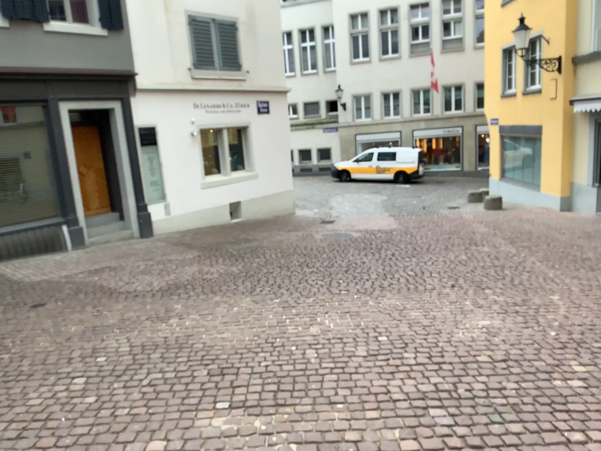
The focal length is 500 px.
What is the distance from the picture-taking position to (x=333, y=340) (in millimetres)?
4219

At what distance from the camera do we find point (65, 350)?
14.1ft

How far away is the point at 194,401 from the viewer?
3.18 m

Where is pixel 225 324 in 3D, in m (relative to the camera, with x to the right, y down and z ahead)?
(-0.69, 0.96, 4.86)

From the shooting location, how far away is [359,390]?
10.7ft

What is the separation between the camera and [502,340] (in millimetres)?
4094

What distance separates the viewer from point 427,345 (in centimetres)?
404

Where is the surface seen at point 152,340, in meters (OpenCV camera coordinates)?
(-1.27, 1.03, 4.43)

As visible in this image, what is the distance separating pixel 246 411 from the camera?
9.92 feet

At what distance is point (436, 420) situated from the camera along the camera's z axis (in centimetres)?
286

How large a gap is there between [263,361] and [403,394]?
44.5 inches

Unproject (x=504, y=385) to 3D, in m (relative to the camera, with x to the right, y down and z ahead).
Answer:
(1.38, 1.05, 3.28)

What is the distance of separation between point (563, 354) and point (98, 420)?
331 cm

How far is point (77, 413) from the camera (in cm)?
307
